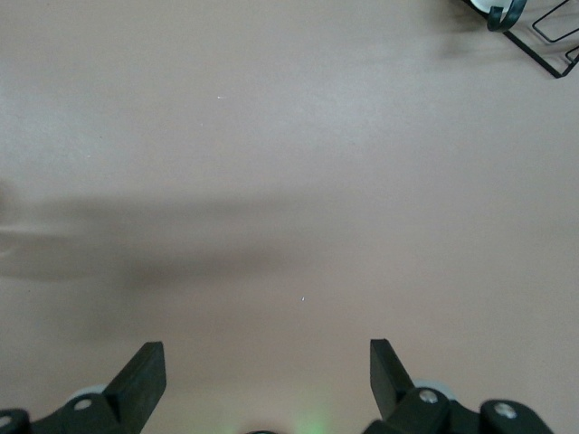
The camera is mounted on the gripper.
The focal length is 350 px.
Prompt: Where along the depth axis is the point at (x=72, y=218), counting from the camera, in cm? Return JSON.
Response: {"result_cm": 59.9}

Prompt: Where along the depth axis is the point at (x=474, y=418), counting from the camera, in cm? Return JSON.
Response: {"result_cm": 10.1}

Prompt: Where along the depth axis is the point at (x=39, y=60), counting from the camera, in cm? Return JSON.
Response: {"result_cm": 54.7}

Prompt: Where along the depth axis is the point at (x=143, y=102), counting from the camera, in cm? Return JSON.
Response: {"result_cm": 55.9}

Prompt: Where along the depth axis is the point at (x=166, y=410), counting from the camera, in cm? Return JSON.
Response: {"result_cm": 67.7}

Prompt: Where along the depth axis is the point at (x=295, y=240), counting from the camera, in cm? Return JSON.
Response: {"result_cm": 60.4}

